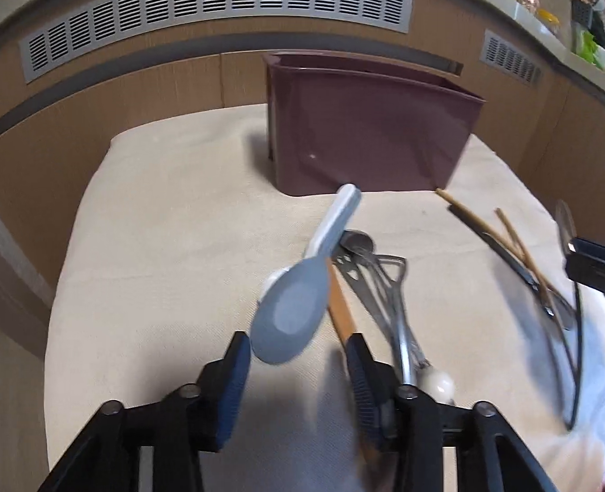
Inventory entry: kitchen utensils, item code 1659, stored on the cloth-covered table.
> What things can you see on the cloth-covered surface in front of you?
Grey-blue spoon or paddle, metal utensils, wooden sticks, dark purple container
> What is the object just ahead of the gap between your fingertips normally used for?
Scooping or serving food
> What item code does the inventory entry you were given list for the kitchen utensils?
The item code listed is 1659.
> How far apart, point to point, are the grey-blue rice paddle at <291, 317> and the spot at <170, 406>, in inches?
Best guess: 3 inches.
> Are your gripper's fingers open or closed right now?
Open
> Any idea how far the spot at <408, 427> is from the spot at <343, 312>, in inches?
4 inches or so.
